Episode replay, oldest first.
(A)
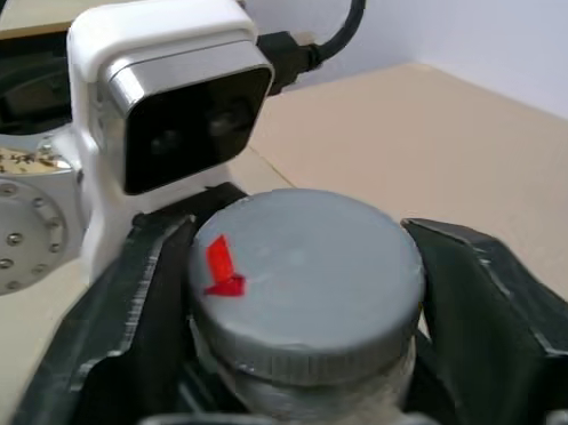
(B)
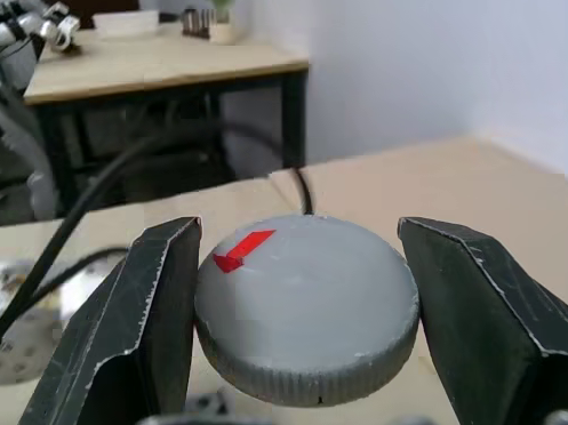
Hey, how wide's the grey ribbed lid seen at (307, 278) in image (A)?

about 4.2 cm

